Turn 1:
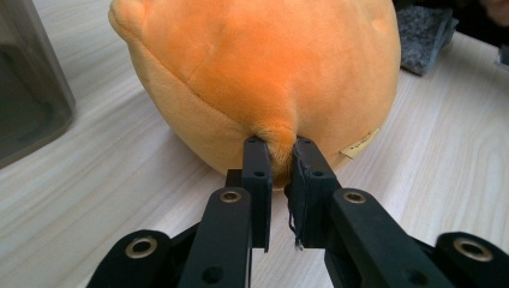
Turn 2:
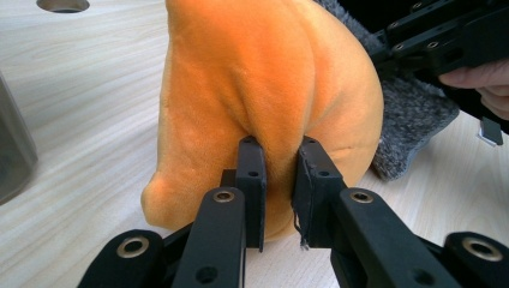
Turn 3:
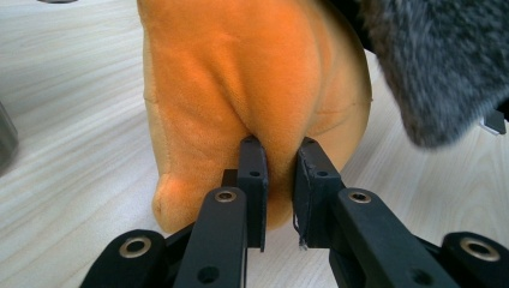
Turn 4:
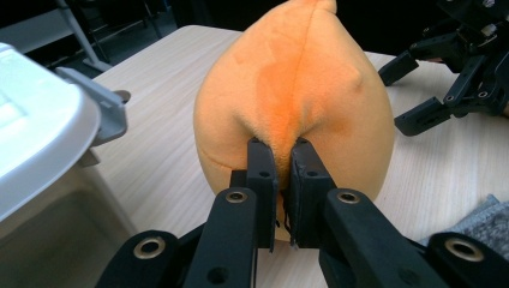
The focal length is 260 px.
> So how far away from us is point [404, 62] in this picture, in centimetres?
29.5 centimeters.
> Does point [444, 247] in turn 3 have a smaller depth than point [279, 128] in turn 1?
Yes.
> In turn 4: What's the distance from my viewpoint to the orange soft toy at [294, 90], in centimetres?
9.5 centimeters.
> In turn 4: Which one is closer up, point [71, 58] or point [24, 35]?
Point [24, 35].
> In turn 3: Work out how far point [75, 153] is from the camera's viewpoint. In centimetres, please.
16.4 centimeters.
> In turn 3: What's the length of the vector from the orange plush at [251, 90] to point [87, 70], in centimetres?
19.4 centimeters.
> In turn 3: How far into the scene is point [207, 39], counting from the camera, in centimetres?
8.7 centimeters.
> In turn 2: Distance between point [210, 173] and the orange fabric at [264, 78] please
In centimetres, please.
4.2 centimeters.
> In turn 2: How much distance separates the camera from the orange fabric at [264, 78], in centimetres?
8.9 centimeters.
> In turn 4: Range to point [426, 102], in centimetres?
22.2 centimeters.
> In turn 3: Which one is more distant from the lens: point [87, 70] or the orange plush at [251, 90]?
Point [87, 70].
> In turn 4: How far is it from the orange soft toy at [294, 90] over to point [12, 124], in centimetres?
11.3 centimeters.
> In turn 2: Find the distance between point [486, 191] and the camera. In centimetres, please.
23.4 centimeters.
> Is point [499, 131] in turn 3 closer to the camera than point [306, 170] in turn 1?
No.
